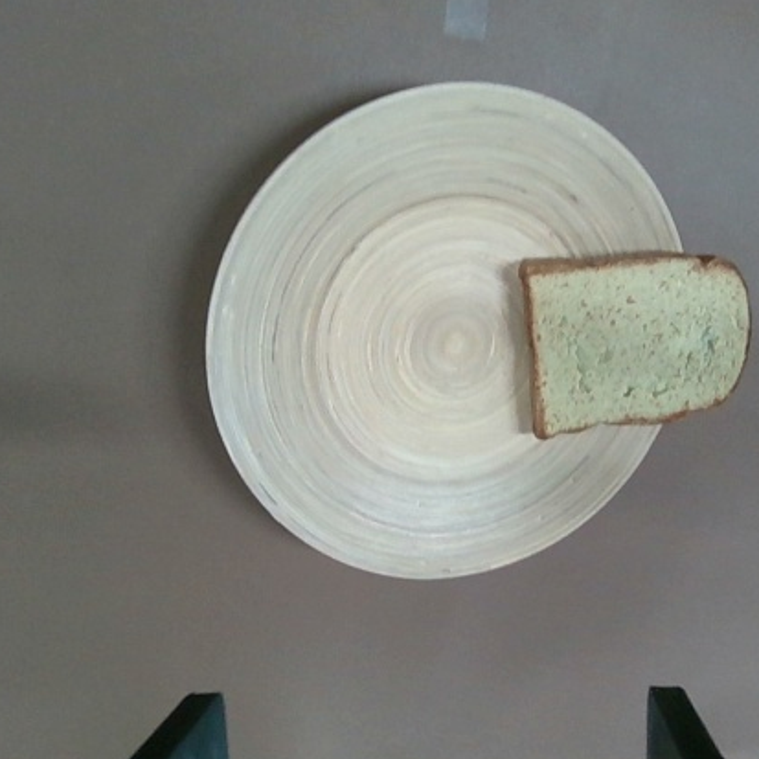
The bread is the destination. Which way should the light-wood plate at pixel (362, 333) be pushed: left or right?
right
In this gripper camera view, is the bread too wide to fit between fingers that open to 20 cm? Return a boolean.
false
